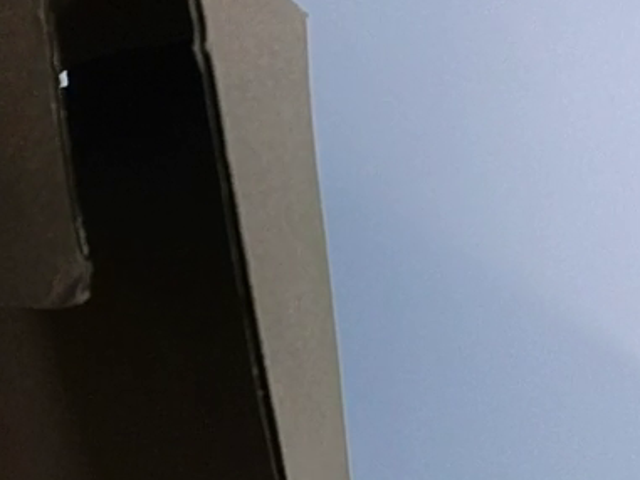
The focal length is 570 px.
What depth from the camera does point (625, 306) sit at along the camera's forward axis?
1.794 feet

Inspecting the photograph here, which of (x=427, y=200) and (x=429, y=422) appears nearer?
(x=427, y=200)

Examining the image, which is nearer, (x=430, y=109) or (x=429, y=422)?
(x=430, y=109)

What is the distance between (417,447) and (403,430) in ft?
0.089

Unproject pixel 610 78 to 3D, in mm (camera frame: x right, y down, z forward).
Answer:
(289, -165, 508)

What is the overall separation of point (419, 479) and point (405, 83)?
0.444 m

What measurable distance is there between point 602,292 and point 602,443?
18.4 centimetres

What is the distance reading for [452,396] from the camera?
600 millimetres

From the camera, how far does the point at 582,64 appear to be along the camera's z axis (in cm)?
51.1

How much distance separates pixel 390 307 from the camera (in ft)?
1.949

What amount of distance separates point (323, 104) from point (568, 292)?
0.317 meters

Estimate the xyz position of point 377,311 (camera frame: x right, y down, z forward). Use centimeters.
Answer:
(6.0, 7.5, 59.8)

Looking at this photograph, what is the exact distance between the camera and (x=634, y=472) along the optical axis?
578 millimetres

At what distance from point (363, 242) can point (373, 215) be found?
0.097 ft

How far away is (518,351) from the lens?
578mm

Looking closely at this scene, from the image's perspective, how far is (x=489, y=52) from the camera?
0.527m

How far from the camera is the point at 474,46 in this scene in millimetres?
529

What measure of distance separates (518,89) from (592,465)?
0.433 metres

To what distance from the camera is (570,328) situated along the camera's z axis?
1.845 ft

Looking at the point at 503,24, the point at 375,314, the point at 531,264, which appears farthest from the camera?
the point at 375,314

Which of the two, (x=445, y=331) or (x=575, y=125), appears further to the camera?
(x=445, y=331)

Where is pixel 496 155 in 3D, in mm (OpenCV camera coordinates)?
(174, -85, 545)

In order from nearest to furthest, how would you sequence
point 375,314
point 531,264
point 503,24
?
point 503,24 → point 531,264 → point 375,314
